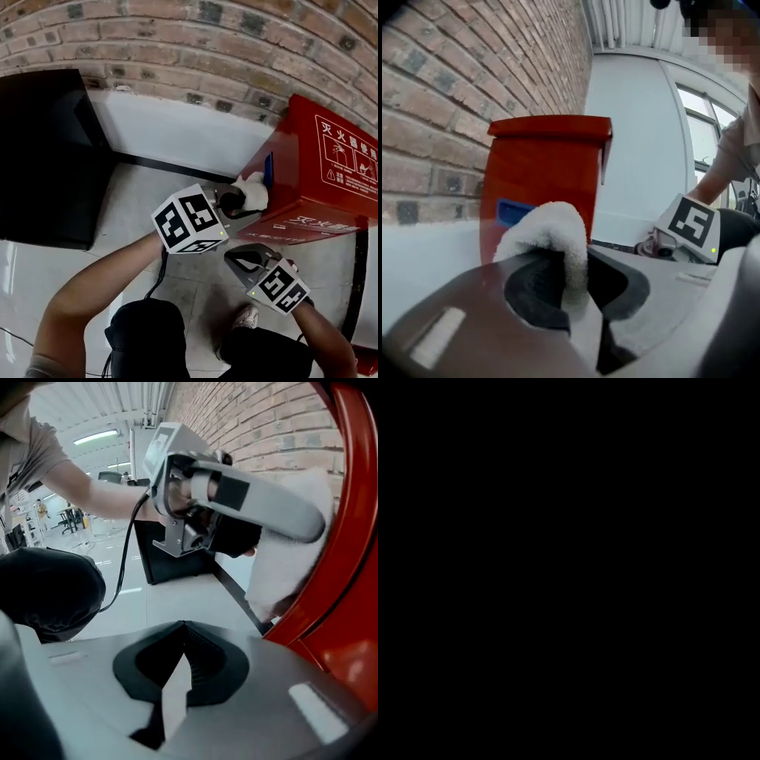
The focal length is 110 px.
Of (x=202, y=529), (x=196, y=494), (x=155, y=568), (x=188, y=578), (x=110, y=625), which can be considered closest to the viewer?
(x=196, y=494)

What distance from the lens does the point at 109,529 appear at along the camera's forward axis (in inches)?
68.80

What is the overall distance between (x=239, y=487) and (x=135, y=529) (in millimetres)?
426

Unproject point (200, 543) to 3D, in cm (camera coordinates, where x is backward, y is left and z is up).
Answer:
(-14.1, -1.5, 3.6)

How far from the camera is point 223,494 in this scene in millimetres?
80

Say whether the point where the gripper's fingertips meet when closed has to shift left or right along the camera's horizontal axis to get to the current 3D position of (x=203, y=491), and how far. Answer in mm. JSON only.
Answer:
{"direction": "right", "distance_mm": 24}

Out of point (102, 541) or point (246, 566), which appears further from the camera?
point (102, 541)

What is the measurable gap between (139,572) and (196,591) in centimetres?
39.0

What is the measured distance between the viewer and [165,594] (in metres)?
0.535

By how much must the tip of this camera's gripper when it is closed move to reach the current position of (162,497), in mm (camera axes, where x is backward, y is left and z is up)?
(6, 19, 127)

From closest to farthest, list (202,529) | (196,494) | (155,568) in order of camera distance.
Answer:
(196,494)
(202,529)
(155,568)

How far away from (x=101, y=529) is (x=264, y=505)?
7.890 feet

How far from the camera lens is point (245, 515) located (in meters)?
0.078

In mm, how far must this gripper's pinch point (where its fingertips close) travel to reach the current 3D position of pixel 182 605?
386

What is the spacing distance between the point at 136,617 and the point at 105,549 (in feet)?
3.255

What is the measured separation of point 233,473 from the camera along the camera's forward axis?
6.7cm

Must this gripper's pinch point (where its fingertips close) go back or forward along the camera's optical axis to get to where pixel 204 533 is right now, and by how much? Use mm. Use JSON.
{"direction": "forward", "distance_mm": 23}

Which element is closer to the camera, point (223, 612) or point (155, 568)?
point (223, 612)

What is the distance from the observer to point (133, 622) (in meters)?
0.408

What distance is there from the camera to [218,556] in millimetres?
585

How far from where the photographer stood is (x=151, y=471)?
0.341 ft

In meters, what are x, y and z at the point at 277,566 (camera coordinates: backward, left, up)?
(-0.083, -0.077, 0.004)

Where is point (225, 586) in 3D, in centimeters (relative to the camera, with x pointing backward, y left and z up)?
(-55.4, -18.7, -8.2)

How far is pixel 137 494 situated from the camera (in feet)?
0.493

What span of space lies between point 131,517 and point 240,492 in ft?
0.518

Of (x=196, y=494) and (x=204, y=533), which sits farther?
(x=204, y=533)

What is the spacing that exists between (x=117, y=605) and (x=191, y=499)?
21.73 inches
